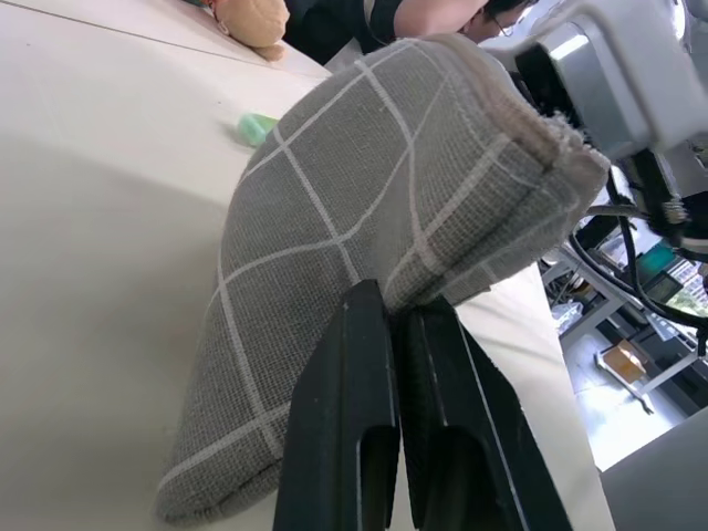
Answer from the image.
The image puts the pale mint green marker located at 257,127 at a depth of twenty-eight centimetres.
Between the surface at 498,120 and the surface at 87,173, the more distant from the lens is the surface at 87,173.
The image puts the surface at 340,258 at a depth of eleven centimetres.
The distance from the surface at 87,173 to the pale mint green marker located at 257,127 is thirteen centimetres.
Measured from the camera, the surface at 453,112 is seven centimetres away.
